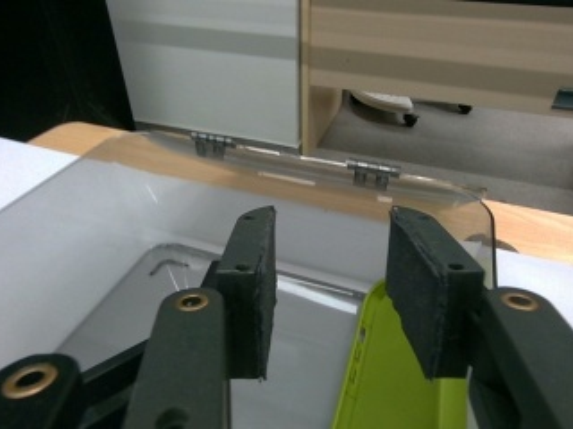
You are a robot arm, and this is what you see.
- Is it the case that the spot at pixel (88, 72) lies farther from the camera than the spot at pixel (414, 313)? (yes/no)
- yes
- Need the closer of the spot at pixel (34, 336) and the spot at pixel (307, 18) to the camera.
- the spot at pixel (34, 336)
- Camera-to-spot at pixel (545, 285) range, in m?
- 0.275 m
